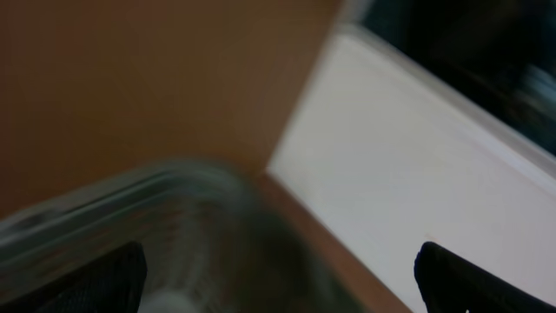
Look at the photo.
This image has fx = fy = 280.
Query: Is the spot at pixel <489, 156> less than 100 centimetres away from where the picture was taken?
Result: Yes.
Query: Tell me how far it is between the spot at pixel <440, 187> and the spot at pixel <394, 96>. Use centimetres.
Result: 16.6
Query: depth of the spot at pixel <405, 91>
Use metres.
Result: 0.442
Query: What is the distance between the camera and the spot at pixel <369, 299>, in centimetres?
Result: 56.8
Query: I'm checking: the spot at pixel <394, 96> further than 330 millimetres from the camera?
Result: Yes.
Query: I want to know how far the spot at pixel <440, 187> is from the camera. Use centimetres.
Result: 45.5
